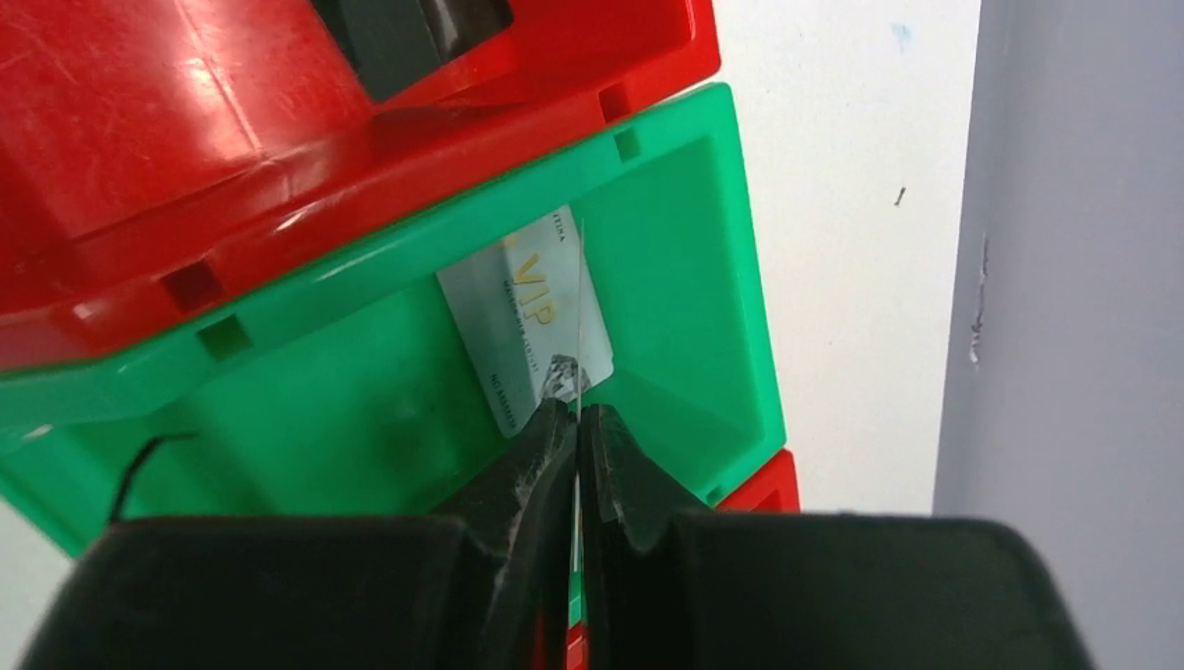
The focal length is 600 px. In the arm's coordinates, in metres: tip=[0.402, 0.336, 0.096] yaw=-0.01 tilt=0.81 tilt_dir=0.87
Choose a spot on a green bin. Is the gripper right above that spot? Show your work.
Green bin: at (700, 251)
Spot straight below the gripper: (459, 334)
Error right in the picture ≈ 0.046 m
Error up in the picture ≈ 0.033 m
Picture right, in the arm's axes = (cos(yaw), sin(yaw)) = (cos(-0.01), sin(-0.01)) = (1.000, -0.010)
Picture up, in the arm's axes = (-sin(yaw), cos(yaw)) = (0.010, 1.000)
Move = error right × picture right + error up × picture up = 0.046 × (1.000, -0.010) + 0.033 × (0.010, 1.000) = (0.046, 0.033) m
Goal = tip + move = (0.402, 0.336) + (0.046, 0.033) = (0.448, 0.369) m
Length of the move = √(0.046² + 0.033²) = 0.057 m
Lined up (within 0.02 m)? 0.057 ≥ 0.02, so no
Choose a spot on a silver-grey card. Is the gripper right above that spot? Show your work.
Silver-grey card: at (524, 314)
Spot straight below the gripper: (459, 334)
Error right in the picture ≈ 0.024 m
Error up in the picture ≈ 0.004 m
Picture right, in the arm's axes = (cos(yaw), sin(yaw)) = (cos(-0.01), sin(-0.01)) = (1.000, -0.010)
Picture up, in the arm's axes = (-sin(yaw), cos(yaw)) = (0.010, 1.000)
Move = error right × picture right + error up × picture up = 0.024 × (1.000, -0.010) + 0.004 × (0.010, 1.000) = (0.024, 0.004) m
Goal = tip + move = (0.402, 0.336) + (0.024, 0.004) = (0.426, 0.340) m
Length of the move = √(0.024² + 0.004²) = 0.024 m
Lined up (within 0.02 m)? 0.024 ≥ 0.02, so no
